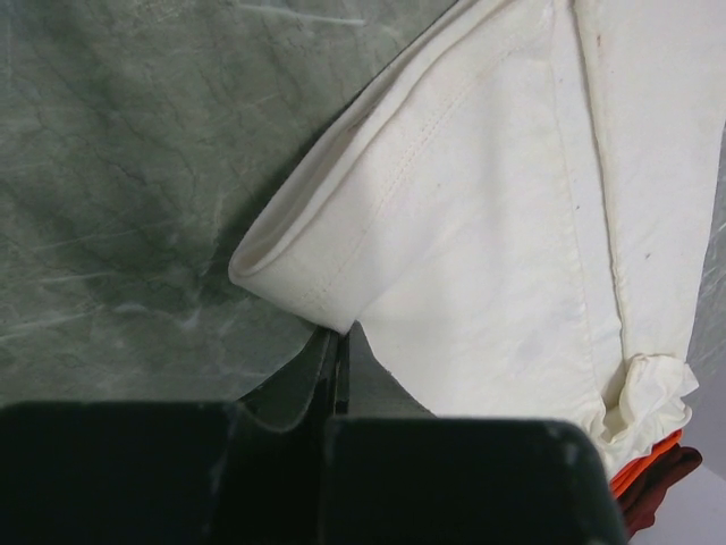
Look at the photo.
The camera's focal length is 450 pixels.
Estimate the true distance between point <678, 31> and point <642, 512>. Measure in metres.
about 0.701 m
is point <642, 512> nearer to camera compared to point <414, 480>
no
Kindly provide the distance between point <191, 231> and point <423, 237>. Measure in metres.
about 0.085 m
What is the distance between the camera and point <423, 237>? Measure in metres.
about 0.170 m
